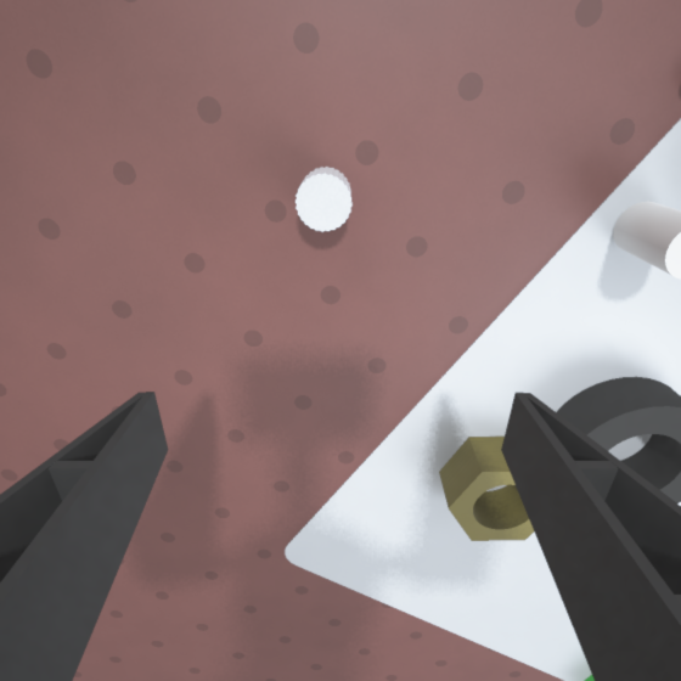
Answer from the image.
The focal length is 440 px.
Question: What's the as-the-crow-flies distance from the spot at pixel [292, 337] to the nut near [494, 506]? Use cm. Return JSON.
Answer: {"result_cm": 11.4}

Question: Of the nut near [494, 506] and the spot at pixel [358, 629], which is a longer way from the camera? Return JSON.
Answer: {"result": "spot at pixel [358, 629]"}

Question: between the cap near [324, 200] and the spot at pixel [292, 337] which is further from camera
Return JSON.
Answer: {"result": "spot at pixel [292, 337]"}

Question: quick check: the spot at pixel [266, 232] or the spot at pixel [410, 405] closer to cam? Return JSON.
Answer: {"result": "spot at pixel [266, 232]"}

Question: Checking: how far is the spot at pixel [410, 405] from the cap near [324, 200]? Use cm. Return JSON.
Answer: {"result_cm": 9.0}

Question: Measure the straight-line distance from the spot at pixel [358, 629] to the spot at pixel [360, 397]. Use cm. Return JSON.
Answer: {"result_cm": 15.9}

Question: How far is it from the spot at pixel [460, 491] over to the spot at pixel [266, 232]? Use cm. Return JSON.
Answer: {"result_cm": 12.1}

Question: Work out how far the spot at pixel [360, 397] is from the camera's viewpoint. Use cm. Return JSON.
Answer: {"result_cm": 17.6}

